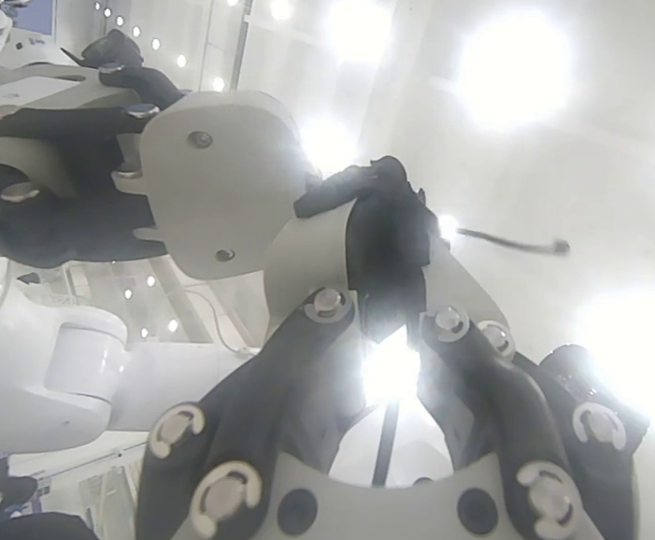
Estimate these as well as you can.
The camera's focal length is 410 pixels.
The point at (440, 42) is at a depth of 13.4 feet.
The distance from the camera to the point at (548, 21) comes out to 11.2 feet.
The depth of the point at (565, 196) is 12.5 feet.
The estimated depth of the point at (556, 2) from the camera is 11.0 feet.
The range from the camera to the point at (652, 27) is 9.7 feet.
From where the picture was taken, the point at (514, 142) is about 12.9 feet away.
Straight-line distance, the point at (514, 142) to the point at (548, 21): 3.9 feet.
